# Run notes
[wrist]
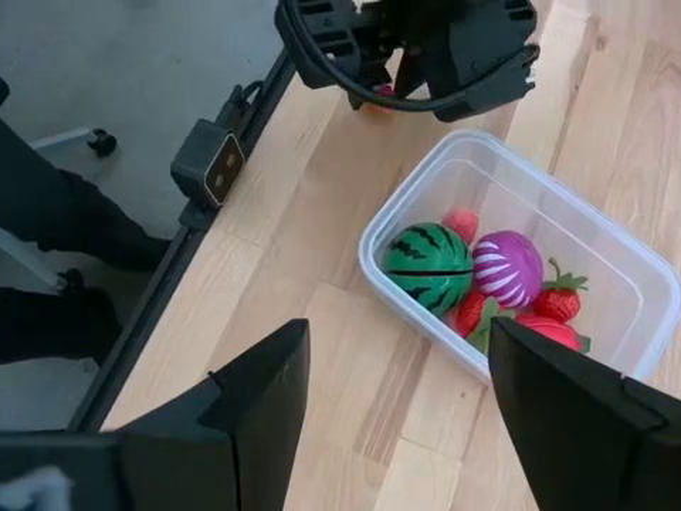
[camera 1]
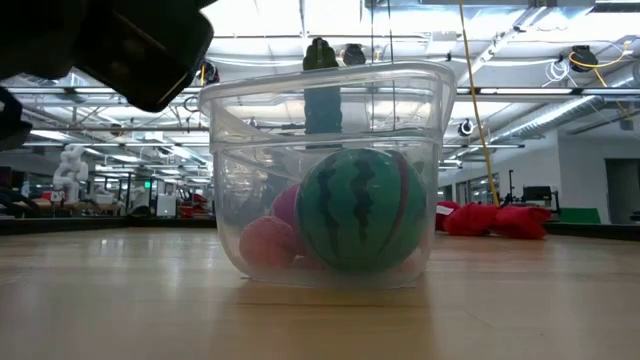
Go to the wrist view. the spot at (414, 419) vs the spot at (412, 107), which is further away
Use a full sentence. Comparing how far the spot at (414, 419) and the spot at (412, 107) are from the camera, the farther is the spot at (414, 419).
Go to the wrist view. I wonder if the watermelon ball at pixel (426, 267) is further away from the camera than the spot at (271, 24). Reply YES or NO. NO.
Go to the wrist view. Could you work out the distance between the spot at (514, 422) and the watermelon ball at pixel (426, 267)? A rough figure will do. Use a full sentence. From the spot at (514, 422) to the watermelon ball at pixel (426, 267) it is 19 centimetres.
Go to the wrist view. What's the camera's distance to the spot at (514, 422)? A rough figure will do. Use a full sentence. The estimated depth of the spot at (514, 422) from the camera is 9 centimetres.
